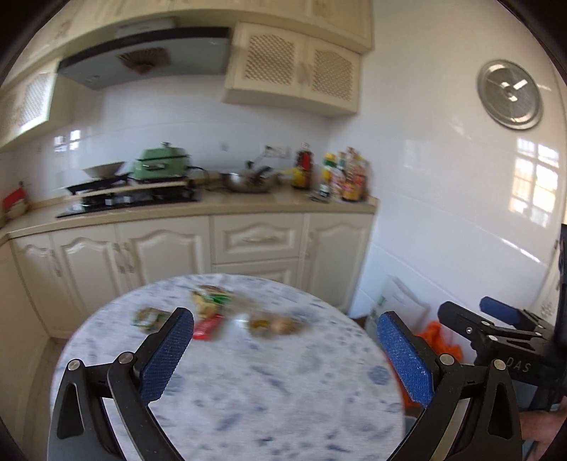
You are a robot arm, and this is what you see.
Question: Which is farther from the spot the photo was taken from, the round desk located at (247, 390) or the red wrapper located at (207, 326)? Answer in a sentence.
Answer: From the camera's viewpoint, the farther of the round desk located at (247, 390) and the red wrapper located at (207, 326) is the red wrapper.

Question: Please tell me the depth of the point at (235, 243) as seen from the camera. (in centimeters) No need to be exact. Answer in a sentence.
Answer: The z-distance from the camera to the point at (235, 243) is 88 cm.

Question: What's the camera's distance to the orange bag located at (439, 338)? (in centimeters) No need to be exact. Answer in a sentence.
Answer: The orange bag located at (439, 338) is at a depth of 64 cm.

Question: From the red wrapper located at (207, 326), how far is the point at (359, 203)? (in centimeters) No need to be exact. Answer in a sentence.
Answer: The direct distance between the red wrapper located at (207, 326) and the point at (359, 203) works out to 94 cm.

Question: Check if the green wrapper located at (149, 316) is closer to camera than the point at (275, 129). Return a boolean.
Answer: True

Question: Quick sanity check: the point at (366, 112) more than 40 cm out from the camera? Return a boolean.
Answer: True

